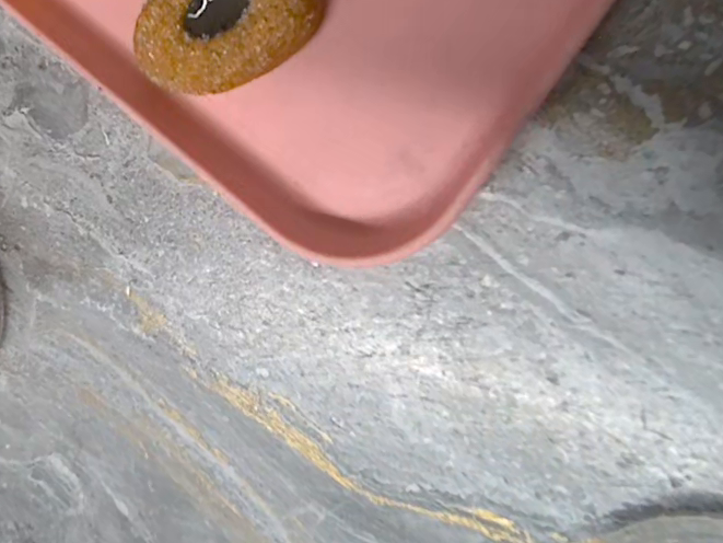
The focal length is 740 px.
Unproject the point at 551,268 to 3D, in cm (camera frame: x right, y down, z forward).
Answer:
(4.1, -0.1, 18.1)

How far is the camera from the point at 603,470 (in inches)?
7.43

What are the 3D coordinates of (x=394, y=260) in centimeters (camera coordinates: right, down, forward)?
(0.6, -0.3, 17.7)

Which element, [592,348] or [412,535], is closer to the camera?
[592,348]

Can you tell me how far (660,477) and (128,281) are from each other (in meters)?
0.150

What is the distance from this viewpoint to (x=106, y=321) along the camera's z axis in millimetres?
232

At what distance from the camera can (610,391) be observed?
0.184m

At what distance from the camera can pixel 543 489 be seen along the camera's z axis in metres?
0.195

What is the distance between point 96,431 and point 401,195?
13.7 cm

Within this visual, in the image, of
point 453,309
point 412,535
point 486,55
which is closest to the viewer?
point 486,55

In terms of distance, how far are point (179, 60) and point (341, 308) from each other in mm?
75

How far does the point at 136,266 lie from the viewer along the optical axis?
222 millimetres

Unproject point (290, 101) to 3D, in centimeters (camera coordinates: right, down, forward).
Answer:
(-1.9, -4.1, 18.8)

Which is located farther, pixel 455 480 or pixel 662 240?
pixel 455 480

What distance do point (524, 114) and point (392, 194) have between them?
37 mm

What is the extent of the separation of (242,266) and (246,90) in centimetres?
4.7

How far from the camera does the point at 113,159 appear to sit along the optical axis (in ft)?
0.706

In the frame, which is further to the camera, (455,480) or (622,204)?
(455,480)

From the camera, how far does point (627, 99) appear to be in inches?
6.56

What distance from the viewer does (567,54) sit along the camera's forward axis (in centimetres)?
15.9

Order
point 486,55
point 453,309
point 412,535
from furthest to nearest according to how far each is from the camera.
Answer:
point 412,535 > point 453,309 > point 486,55

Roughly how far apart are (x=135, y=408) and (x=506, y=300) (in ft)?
0.410

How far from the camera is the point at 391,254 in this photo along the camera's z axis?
0.176 meters
